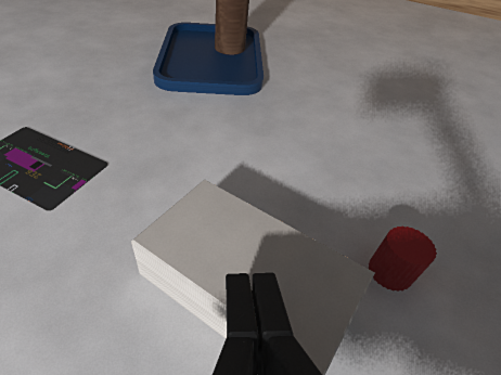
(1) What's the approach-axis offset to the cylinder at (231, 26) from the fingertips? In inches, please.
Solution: 11.0 inches
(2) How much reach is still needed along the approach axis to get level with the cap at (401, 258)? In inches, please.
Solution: 1.5 inches
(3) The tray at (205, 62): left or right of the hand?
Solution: left
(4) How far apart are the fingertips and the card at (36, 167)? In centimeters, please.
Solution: 18.7 centimeters
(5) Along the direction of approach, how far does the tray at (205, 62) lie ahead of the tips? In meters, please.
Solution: 0.275 meters
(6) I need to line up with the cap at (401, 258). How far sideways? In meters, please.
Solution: right 0.078 meters
